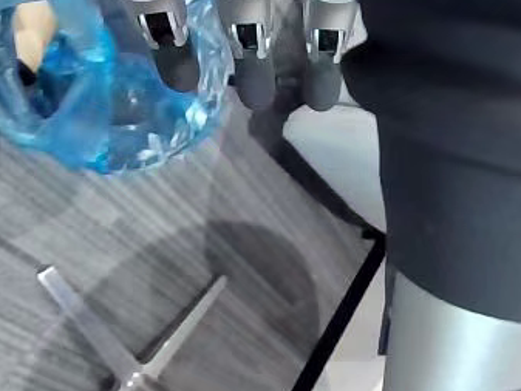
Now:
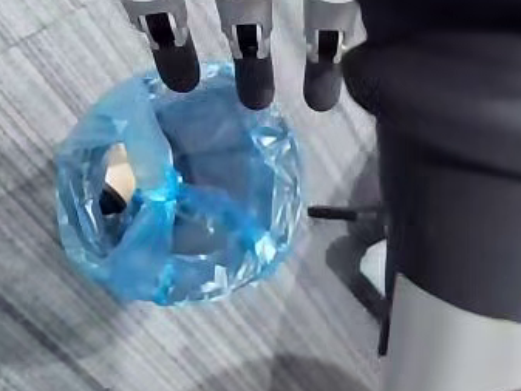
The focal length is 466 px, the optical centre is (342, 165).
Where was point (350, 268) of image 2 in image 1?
[272, 135]
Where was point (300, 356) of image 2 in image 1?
[231, 221]
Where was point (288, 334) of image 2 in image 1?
[217, 202]
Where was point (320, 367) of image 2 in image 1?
[250, 229]
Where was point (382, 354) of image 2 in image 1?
on the gripper
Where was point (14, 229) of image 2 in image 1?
out of view
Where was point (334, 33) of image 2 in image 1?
on the gripper
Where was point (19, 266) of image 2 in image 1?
out of view
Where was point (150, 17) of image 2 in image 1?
on the gripper
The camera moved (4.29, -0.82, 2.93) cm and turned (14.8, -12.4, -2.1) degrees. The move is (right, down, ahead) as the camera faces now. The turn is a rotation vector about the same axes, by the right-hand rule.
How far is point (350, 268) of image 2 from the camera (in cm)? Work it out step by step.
Match in image 1: (272, 135)
Lens distortion: small
Corrected for the turn = (272, 135) rotated by (-14.8, 12.4, 2.1) degrees = (373, 256)
Shift in x = 373 − 350 = 23 px
Pixels from centre = 373 − 342 = 31 px
Depth = (focal length × move right − pixels from centre × move ahead) ÷ shift = (466 × 4.29 − 31 × 2.93) ÷ 23 = (1999.14 − 90.83) ÷ 23 = 1908.31 ÷ 23 = 83.0 cm
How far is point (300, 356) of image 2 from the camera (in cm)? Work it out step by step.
Match in image 1: (231, 221)
Lens distortion: small
Corrected for the turn = (231, 221) rotated by (-14.8, 12.4, 2.1) degrees = (326, 344)
Shift in x = 326 − 300 = 26 px
Pixels from centre = 326 − 342 = -16 px
Depth = (focal length × move right − pixels from centre × move ahead) ÷ shift = (466 × 4.29 − (-16) × 2.93) ÷ 26 = (1999.14 − (-46.88)) ÷ 26 = 2046.02 ÷ 26 = 78.7 cm
